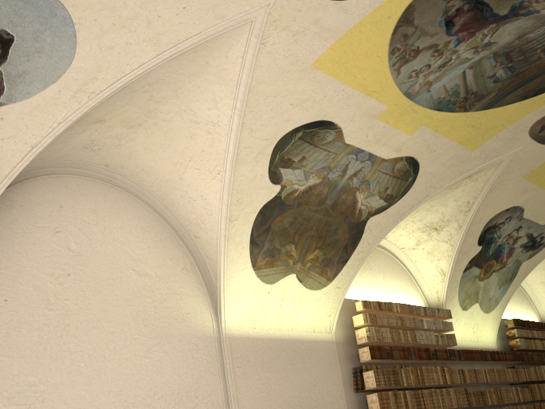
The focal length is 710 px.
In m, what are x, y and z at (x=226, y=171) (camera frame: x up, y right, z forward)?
(0.51, -0.71, 11.26)

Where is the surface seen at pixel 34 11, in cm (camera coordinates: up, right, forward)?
(209, -258, 809)

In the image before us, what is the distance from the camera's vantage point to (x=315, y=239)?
13420 mm

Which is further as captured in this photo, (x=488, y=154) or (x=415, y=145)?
(x=488, y=154)

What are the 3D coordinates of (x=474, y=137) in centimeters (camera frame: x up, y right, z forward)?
(133, 399, 1384)

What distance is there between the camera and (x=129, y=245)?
11338mm

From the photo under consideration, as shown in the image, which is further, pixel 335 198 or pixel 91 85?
pixel 335 198

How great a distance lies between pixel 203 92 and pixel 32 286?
3.58m

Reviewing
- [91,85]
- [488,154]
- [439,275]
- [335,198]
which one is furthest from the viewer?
[439,275]

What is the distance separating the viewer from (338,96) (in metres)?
11.3

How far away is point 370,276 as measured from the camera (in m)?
16.4

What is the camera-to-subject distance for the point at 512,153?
49.1 feet

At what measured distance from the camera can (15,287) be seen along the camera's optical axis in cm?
963

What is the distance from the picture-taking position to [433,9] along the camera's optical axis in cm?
1010

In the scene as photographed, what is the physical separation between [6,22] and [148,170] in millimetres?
3826

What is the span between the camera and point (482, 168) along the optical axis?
15056mm

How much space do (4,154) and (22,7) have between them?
1.85 metres

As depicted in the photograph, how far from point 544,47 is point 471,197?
5.19m

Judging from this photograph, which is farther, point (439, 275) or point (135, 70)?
point (439, 275)

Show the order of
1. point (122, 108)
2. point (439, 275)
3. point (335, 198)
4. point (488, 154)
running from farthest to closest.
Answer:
point (439, 275) > point (488, 154) > point (335, 198) > point (122, 108)

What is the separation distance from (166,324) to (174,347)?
1.26 ft

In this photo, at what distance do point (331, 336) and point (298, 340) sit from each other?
1.11m

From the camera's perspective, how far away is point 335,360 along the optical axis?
14.1 m
